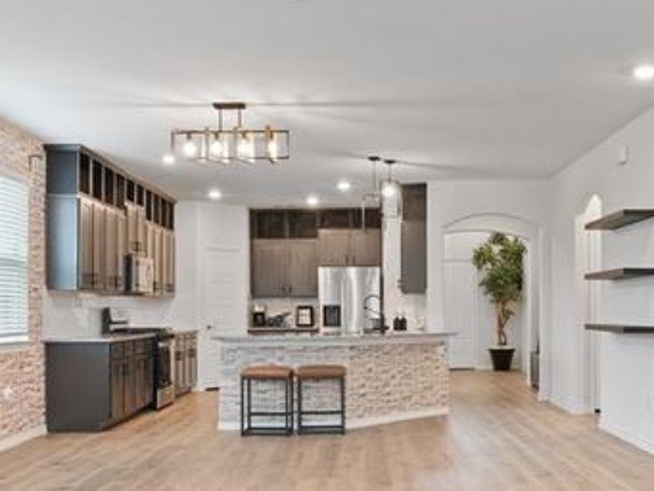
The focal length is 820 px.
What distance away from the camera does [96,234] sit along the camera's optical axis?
8300 millimetres

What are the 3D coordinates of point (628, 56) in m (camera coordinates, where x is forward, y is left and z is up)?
(5.22, -1.88, 1.16)

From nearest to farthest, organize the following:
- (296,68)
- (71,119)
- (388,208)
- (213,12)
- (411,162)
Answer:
(213,12), (296,68), (71,119), (411,162), (388,208)

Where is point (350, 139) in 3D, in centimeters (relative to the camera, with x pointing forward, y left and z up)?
(758, -21, 94)

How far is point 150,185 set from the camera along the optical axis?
10.4 m

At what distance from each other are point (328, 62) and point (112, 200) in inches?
177

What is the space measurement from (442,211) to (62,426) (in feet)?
16.3

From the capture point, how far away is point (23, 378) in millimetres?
7306

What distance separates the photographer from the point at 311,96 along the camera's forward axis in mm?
6165

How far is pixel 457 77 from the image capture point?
565cm

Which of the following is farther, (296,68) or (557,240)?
(557,240)

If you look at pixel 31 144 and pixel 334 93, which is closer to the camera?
pixel 334 93

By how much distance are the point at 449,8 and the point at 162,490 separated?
333 centimetres

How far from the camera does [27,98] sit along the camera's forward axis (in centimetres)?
621

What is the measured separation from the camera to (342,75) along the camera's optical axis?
5.60 m

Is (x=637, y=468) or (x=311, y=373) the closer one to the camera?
(x=637, y=468)

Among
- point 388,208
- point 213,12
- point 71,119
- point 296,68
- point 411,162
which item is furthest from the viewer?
point 388,208

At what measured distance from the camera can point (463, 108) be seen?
648 centimetres

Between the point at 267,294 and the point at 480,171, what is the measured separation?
4.04 metres

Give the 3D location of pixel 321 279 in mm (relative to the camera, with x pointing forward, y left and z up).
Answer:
(11691, 74, -497)

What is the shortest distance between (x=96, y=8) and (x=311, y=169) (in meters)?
4.84

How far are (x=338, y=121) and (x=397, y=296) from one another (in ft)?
13.6

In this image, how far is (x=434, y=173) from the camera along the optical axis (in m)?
9.47
